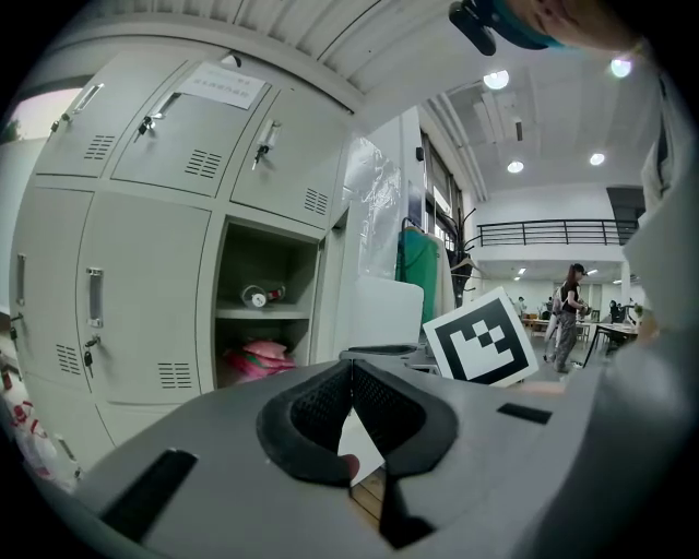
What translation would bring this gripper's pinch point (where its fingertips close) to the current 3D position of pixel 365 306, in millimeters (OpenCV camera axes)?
(37, 32, 379)

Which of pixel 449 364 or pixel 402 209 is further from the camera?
pixel 402 209

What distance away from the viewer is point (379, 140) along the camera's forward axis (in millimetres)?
1303

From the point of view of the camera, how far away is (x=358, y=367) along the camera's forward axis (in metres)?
0.097

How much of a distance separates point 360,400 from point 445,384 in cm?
5.4

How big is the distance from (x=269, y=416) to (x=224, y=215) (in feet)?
1.253

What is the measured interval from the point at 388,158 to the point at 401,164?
102.3 cm

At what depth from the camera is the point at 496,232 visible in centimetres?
458.7

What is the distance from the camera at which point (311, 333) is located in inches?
16.94

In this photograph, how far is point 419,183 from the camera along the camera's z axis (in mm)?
1814

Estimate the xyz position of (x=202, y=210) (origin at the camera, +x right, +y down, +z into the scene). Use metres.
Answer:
(-0.299, -0.138, 0.254)

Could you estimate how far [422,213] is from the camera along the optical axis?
180.2 cm

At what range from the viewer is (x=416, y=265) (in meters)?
1.082

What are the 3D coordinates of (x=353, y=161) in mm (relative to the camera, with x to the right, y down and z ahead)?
(12, -494, 611)

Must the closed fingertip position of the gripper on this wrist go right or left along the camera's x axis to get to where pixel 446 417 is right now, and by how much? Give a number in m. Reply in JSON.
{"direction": "right", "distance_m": 0.026}

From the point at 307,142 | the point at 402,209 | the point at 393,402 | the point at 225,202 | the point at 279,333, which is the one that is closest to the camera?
the point at 393,402

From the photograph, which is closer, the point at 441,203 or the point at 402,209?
the point at 402,209

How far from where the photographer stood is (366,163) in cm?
66.3

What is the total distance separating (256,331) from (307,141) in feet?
2.428

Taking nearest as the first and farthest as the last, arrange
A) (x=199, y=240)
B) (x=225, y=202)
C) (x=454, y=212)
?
(x=199, y=240) → (x=225, y=202) → (x=454, y=212)

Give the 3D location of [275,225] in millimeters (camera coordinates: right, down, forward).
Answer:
(-176, -124, 360)

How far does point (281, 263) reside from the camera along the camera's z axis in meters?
0.713

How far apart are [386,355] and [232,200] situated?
0.404 metres

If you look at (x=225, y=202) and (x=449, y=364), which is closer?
(x=449, y=364)

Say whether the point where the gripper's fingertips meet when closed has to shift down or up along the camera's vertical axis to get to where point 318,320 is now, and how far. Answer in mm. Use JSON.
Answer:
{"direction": "down", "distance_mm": 56}

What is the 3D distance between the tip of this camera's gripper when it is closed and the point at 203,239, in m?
0.361

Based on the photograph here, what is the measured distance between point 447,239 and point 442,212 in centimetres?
76.4
